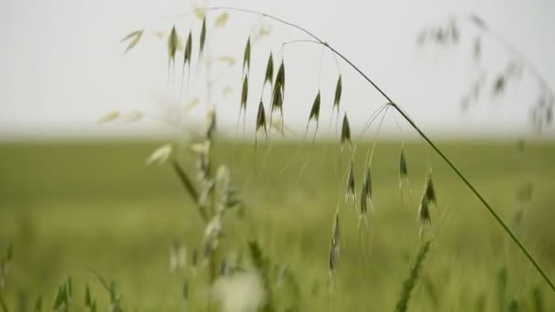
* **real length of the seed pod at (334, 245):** 27 millimetres
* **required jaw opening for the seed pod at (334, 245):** 5 millimetres
